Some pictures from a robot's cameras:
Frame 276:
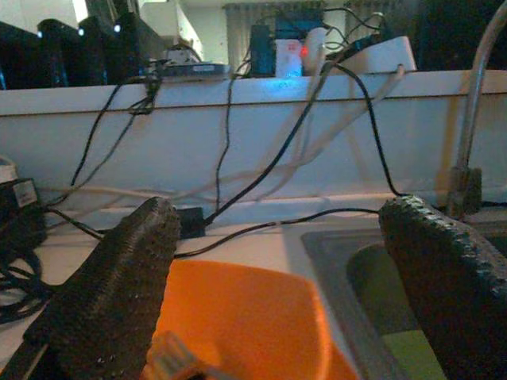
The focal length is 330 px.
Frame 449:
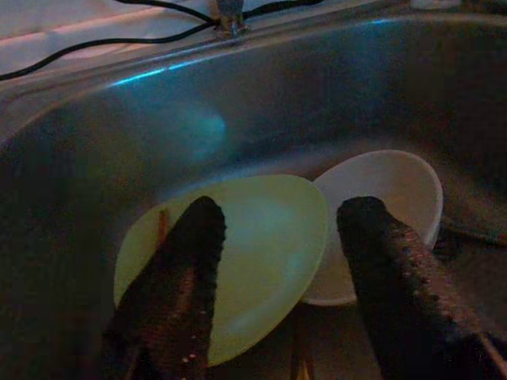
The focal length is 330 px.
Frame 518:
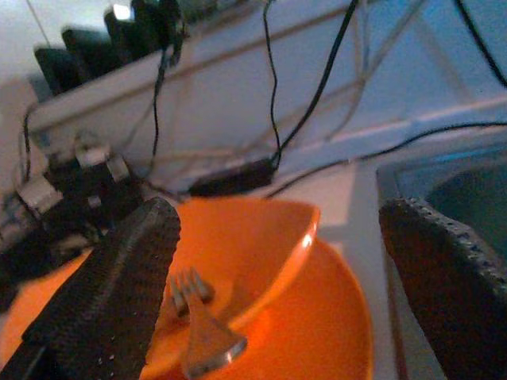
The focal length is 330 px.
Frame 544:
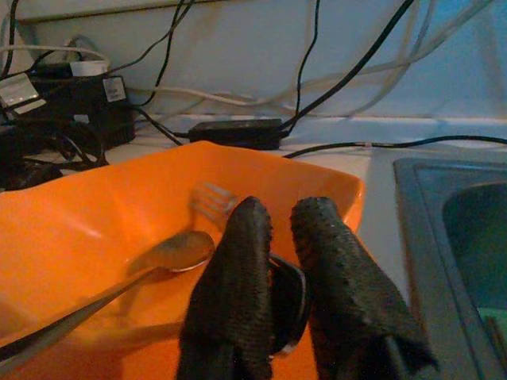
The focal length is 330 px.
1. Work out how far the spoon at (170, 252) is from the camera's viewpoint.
around 9.4 inches
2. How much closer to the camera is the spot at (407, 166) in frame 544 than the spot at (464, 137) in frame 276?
4.6 inches
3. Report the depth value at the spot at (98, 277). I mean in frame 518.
around 2.6 inches
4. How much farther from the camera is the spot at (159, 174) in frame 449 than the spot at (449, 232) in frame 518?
11.8 inches
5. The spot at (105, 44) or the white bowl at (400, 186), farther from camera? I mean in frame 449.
the spot at (105, 44)
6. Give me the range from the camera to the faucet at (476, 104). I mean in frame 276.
around 18.1 inches
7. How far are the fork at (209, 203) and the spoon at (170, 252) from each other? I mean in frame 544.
around 1.9 inches
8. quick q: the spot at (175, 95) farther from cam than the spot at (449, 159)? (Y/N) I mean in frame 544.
Y
